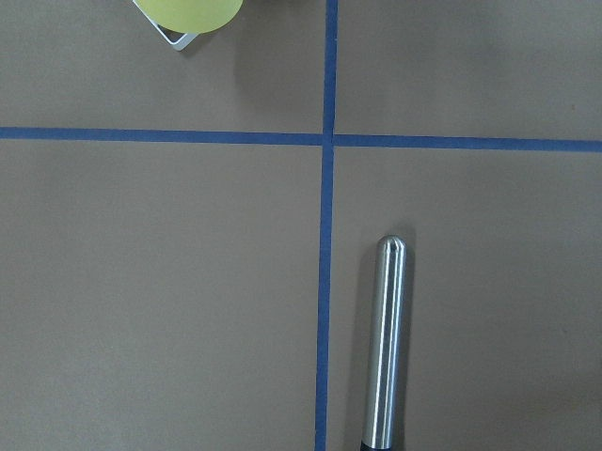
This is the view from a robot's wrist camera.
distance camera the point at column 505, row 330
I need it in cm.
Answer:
37.3
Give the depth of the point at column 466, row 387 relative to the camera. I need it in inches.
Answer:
14.8
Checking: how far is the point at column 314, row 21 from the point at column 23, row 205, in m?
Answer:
0.291
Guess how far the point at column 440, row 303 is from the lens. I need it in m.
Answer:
0.372
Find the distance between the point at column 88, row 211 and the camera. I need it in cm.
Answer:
37.2
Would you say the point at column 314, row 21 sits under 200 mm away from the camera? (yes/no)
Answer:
No.
